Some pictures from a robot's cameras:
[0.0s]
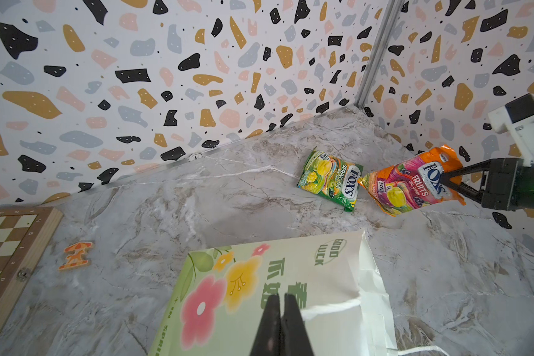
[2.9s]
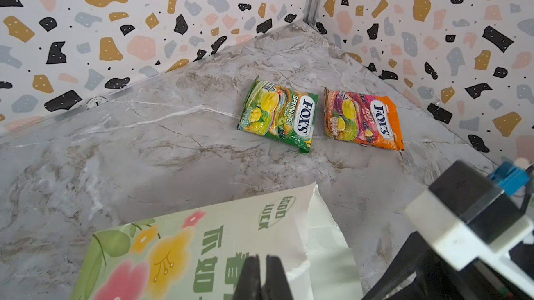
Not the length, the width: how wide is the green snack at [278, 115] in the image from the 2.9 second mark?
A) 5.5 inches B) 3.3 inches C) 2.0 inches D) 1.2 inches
A
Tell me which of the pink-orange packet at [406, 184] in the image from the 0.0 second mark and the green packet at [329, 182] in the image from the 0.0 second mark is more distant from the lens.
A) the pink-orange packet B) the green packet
B
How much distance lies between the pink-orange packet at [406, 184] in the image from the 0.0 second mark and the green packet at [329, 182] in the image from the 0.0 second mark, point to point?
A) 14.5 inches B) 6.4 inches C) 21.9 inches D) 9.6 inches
B
